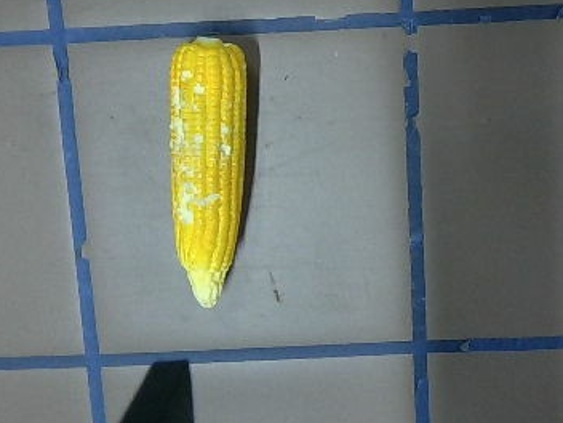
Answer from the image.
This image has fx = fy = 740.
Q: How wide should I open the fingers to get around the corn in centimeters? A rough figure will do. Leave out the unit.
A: 5
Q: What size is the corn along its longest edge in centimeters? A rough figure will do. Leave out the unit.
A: 18
